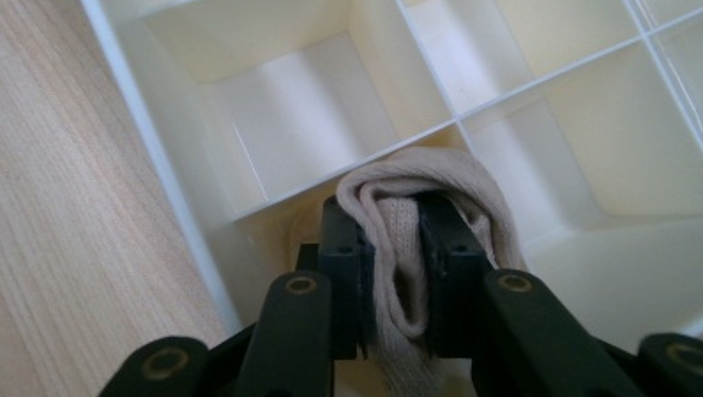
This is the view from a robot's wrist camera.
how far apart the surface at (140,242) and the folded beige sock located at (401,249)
Approximately 103 millimeters
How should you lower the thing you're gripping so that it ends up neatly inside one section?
Keep it folded and lower it straight down between the dividers before opening your jaws.
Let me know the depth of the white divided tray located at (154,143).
Approximately 66 millimeters
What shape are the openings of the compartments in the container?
They are roughly rectangular.
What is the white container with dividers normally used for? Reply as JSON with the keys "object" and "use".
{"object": "white divided container", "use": "keeping small items sorted in separate compartments"}
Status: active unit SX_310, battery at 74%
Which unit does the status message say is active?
SX_310
